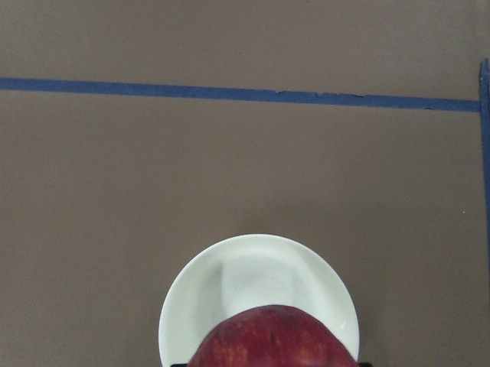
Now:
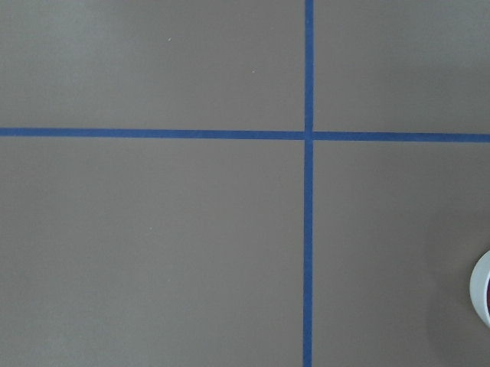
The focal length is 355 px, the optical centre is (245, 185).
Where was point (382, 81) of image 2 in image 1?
[89, 10]
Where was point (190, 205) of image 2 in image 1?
out of view
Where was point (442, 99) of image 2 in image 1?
[172, 38]
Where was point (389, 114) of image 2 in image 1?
[95, 55]
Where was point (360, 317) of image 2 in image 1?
[24, 354]
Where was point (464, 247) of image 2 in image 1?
[188, 249]
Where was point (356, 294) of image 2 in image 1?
[21, 318]
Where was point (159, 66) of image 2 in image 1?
out of view
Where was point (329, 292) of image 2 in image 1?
out of view
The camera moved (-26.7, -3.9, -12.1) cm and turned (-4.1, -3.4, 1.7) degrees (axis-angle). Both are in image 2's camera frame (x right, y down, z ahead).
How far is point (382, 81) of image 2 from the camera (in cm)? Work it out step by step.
In image 1: (89, 10)
Lens distortion: small
Corrected for the turn = (89, 10) rotated by (4.1, 3.4, -1.7) degrees = (103, -13)
Disparity in x = 103 - 382 = -279 px
Pixels from centre = 103 - 245 = -142 px
Depth = (focal length * move right - pixels from centre * move ahead) / disparity = (355 * (-26.7) - (-142) * (-12.1)) / (-279) = (-9478.5 - 1718.2) / (-279) = -11196.7 / (-279) = 40.1 cm
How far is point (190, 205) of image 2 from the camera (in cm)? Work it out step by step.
In image 1: out of view, so can't triangulate
Depth by eye ≈ 40.3 cm
